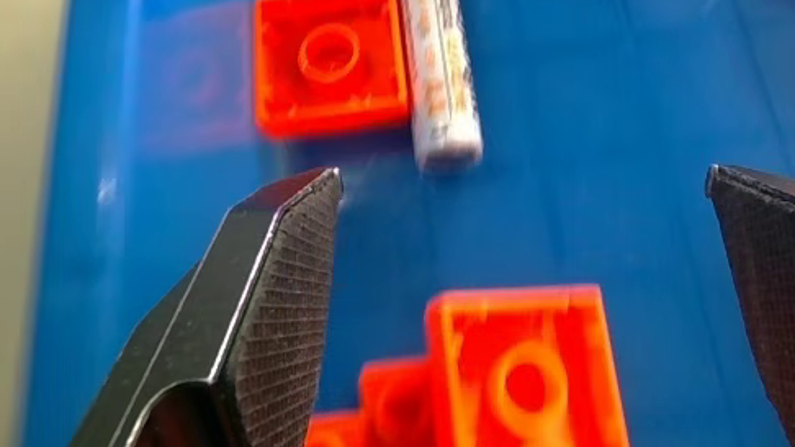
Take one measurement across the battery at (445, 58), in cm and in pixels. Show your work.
True size ≈ 1.3 cm
Edge pixels: (409, 62), (466, 56)
Size in pixels = √((466 − 409)² + (62 − 56)²) = 57 px
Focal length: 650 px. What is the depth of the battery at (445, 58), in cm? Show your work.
Depth = focal length × true size / size in pixels = 650 × 1.3 / 57 = 14.8 cm
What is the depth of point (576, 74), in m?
0.155
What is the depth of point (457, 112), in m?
0.137
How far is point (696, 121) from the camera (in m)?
0.149
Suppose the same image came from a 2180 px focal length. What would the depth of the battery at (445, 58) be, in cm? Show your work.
Depth = focal length × true size / size in pixels = 2180 × 1.3 / 57 = 49.7 cm
